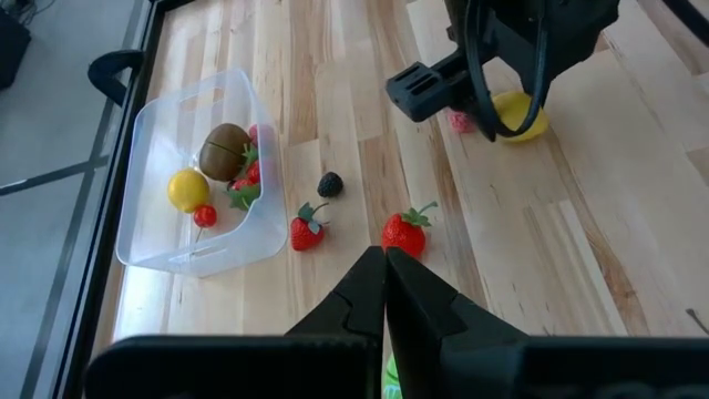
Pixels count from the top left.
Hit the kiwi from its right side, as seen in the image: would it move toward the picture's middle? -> No
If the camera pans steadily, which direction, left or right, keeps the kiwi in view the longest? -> Left
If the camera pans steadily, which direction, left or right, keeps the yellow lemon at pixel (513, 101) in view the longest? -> Right
